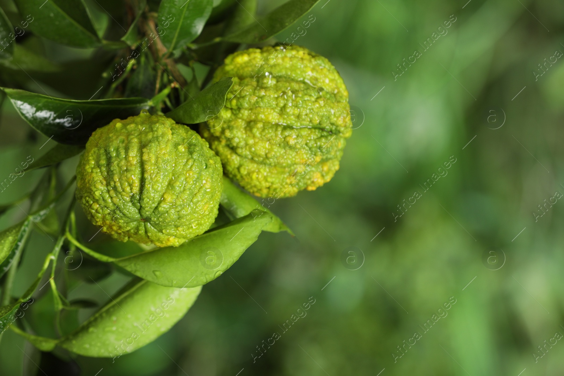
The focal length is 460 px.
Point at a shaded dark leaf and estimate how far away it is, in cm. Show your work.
Position in the image: (71, 113)
Edges: (18, 111), (148, 107)
Apparent size = sqrt((148 - 18)**2 + (111 - 107)**2) = 130 px
Actual size ~ 4.7 cm
Distance = focal length * actual size / apparent size = 460 * 4.7 / 130 = 16.6 cm
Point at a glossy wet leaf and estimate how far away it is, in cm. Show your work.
Position in the image: (199, 254)
Edges: (138, 276), (271, 220)
Apparent size = sqrt((271 - 138)**2 + (276 - 220)**2) = 144 px
Actual size ~ 4.9 cm
Distance = focal length * actual size / apparent size = 460 * 4.9 / 144 = 15.7 cm
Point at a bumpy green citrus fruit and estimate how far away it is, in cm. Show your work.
Position in the image: (280, 121)
Edges: (272, 196), (288, 47)
Apparent size = sqrt((288 - 272)**2 + (196 - 47)**2) = 150 px
Actual size ~ 5.7 cm
Distance = focal length * actual size / apparent size = 460 * 5.7 / 150 = 17.5 cm
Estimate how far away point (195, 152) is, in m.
0.160
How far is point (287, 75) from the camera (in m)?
0.179
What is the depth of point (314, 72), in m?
0.182
